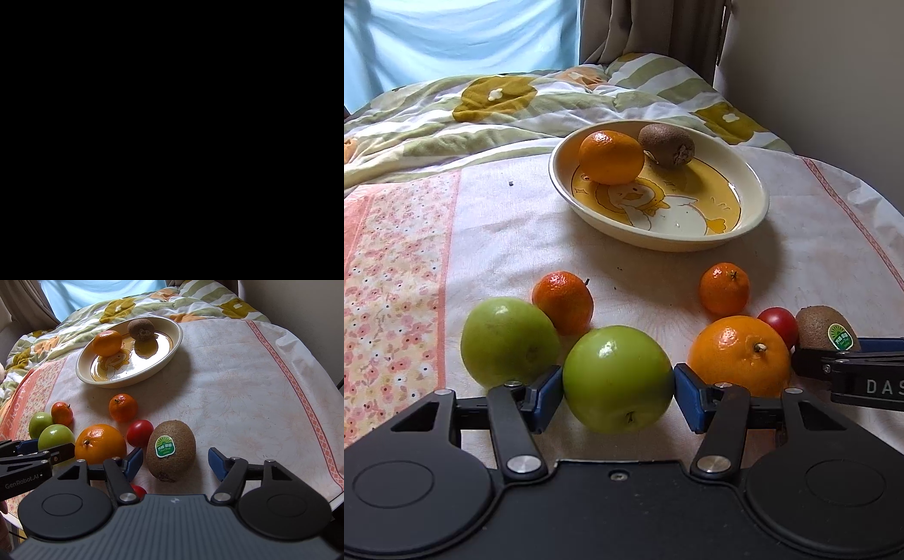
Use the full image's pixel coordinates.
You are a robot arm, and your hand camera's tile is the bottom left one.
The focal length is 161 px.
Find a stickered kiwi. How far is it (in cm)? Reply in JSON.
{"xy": [171, 450], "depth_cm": 13.8}
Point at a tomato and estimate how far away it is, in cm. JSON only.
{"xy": [140, 433], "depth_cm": 17.0}
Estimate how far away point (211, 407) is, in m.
0.202
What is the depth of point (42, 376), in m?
0.316
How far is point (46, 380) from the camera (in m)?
0.302
